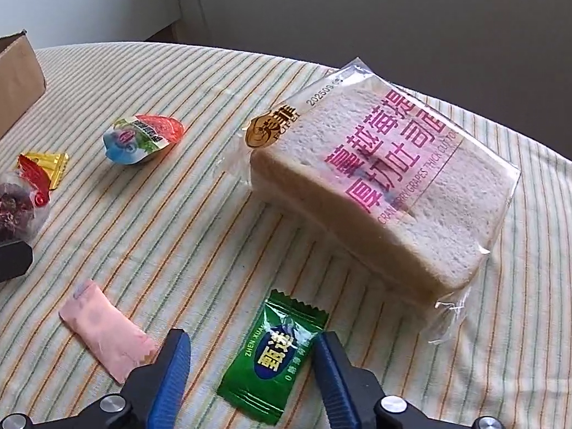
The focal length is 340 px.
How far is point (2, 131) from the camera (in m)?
0.212
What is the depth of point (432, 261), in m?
0.105
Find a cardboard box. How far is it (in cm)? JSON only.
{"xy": [5, 71], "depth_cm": 18.8}
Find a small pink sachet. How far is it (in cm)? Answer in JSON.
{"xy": [119, 344], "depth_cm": 12.4}
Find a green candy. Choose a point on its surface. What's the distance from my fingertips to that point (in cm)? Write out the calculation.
Where the fingertips would meet: pixel (250, 347), depth ≈ 12.9 cm
Green candy: pixel (257, 384), depth ≈ 11.5 cm
Ahead = object depth - fingertip depth = 11.5 - 12.9 = -1.4 cm
Right of the fingertips ≈ 0.2 cm
Down from the fingertips ≈ 1.0 cm
Distance = √(ahead² + right² + down²) = √((-1.4)² + 0.2² + 1.0²) = 1.7 cm
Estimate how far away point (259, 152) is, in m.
0.135
